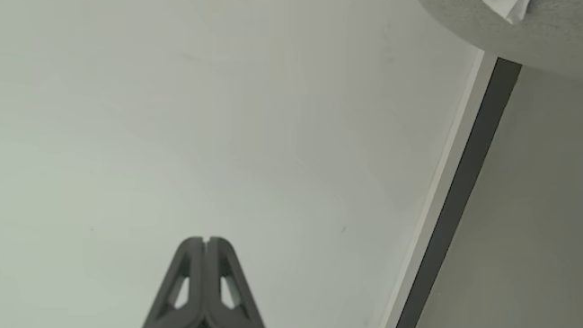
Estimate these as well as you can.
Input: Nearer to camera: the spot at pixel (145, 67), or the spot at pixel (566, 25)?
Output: The spot at pixel (566, 25)
